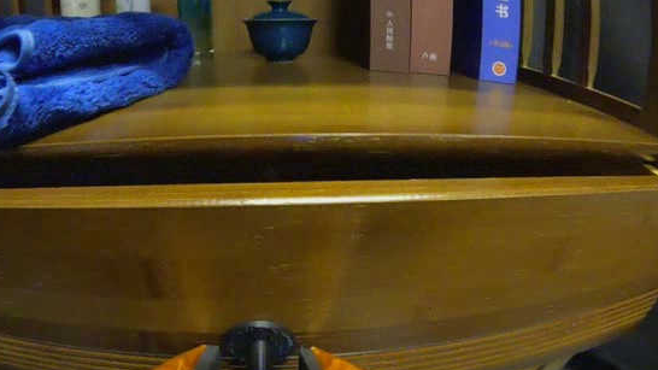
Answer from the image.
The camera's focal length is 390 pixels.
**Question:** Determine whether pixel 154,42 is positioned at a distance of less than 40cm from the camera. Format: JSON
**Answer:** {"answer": true}

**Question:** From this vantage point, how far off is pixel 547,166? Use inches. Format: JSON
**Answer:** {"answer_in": 6.7}

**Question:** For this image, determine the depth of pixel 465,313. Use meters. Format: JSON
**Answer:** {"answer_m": 0.138}

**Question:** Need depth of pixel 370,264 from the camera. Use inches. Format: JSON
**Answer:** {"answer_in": 4.7}

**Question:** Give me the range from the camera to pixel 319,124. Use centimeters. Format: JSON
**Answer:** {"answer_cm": 16.2}

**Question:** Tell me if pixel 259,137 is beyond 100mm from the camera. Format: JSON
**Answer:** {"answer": true}

